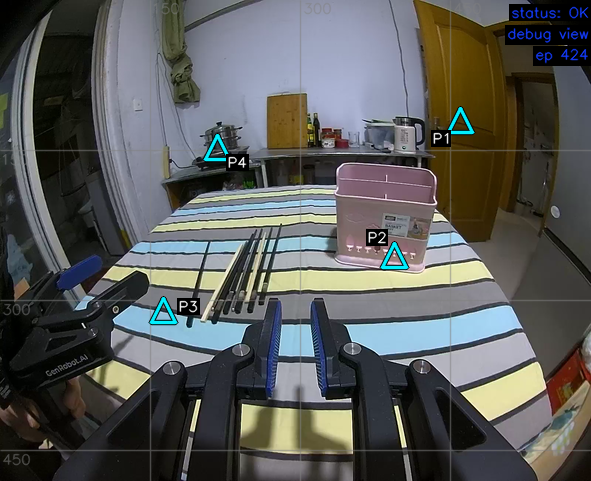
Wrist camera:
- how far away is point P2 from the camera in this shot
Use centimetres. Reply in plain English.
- Roughly 31.2 cm from the viewpoint.
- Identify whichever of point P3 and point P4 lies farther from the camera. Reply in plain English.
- Point P4.
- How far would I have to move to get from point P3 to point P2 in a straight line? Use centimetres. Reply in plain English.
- Somewhere around 34.5 cm.
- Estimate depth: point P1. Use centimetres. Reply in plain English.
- 107.2 cm.
